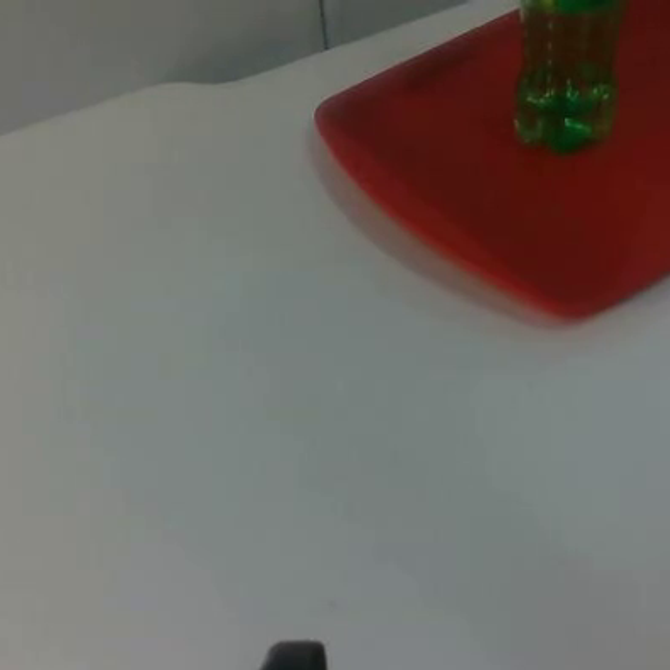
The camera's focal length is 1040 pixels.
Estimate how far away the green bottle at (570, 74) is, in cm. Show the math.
True span ~ 5.3 cm
Edges: (523, 72), (612, 77)
Span in the image = sqrt((612 - 523)**2 + (77 - 72)**2) = 89 px
Depth = focal length * true span / span in the image = 1040 * 5.3 / 89 = 61.9 cm
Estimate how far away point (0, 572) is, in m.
0.482
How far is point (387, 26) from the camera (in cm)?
80.0
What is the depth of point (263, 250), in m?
0.619
